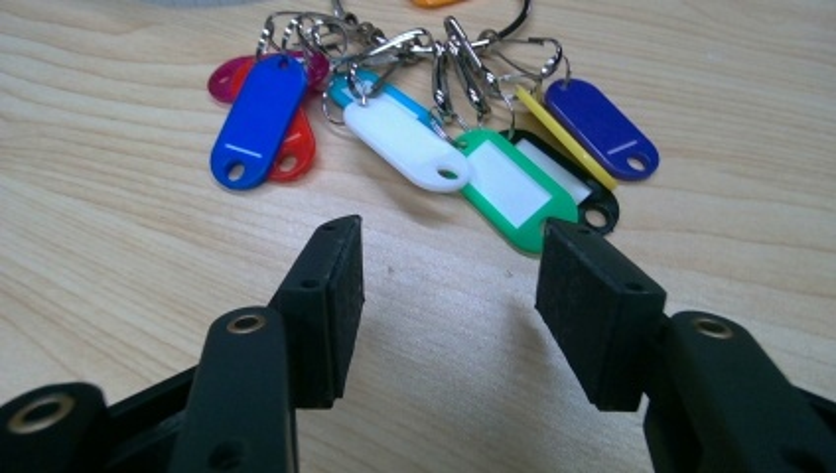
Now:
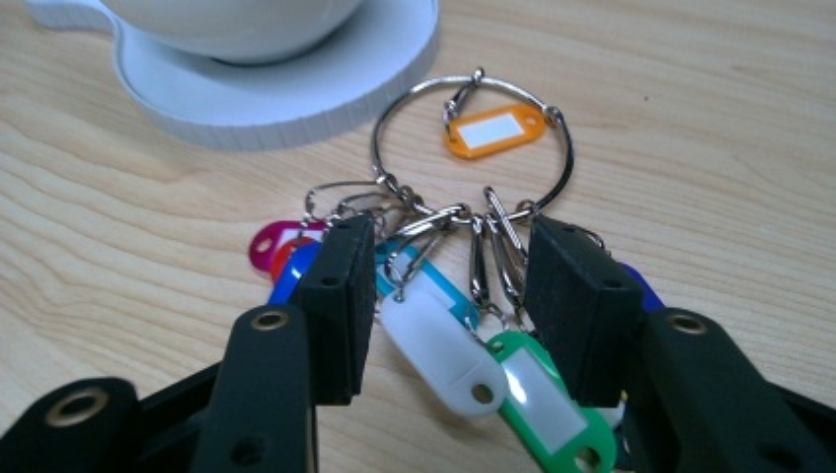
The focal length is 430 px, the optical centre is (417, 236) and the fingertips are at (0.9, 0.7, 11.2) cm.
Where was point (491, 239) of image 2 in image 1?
[453, 62]
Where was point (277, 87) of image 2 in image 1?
out of view
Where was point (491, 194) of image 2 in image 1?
[453, 22]
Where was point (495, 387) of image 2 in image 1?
[460, 170]
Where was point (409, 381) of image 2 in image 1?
[375, 181]
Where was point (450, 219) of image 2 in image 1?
[411, 50]
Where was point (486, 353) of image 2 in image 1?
[451, 147]
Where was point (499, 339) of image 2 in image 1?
[464, 140]
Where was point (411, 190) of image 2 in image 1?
[371, 25]
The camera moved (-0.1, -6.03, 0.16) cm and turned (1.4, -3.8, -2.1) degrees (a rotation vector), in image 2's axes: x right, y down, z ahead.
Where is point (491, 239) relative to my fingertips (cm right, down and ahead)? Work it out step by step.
Same point in image 1: (453, 62)
Lens distortion: small
With the camera's turn undone = (453, 62) rotated by (-1.4, 3.8, 2.1) degrees = (488, 75)
Parallax in y = 75 - 239 = -164 px
Pixels from centre = 75 - 236 = -161 px
Depth = (focal length * move down - pixels from centre * move ahead) / parallax = (430 * (-6.03) - (-161) * 0.16) / (-164) = (-2592.9 - (-25.76)) / (-164) = -2567.14 / (-164) = 15.7 cm
Right of the camera = (x - centre x) * depth / focal length = (491 - 417) * 15.7 / 430 = 2.7 cm
Down from the camera = (y - centre y) * depth / focal length = (239 - 236) * 15.7 / 430 = 0.1 cm
From the fingertips = (right, down, depth) - fingertips = (2.7, 0.1, 15.7) - (0.9, 0.7, 11.2) = (1.8, -0.6, 4.5) cm
Would the fingertips close on that exact spot? no
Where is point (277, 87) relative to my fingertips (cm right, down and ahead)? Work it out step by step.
Same point in image 1: out of view, so can't triangulate
Depth ≈ 19.4 cm
Right of the camera = (x - centre x) * depth / focal length = (277 - 417) * 19.4 / 430 = -6.3 cm
Down from the camera = (y - centre y) * depth / focal length = (87 - 236) * 19.4 / 430 = -6.7 cm
From the fingertips = (right, down, depth) - fingertips = (-6.3, -6.7, 19.4) - (0.9, 0.7, 11.2) = (-7.2, -7.4, 8.2) cm
Would the fingertips close on that exact spot? no
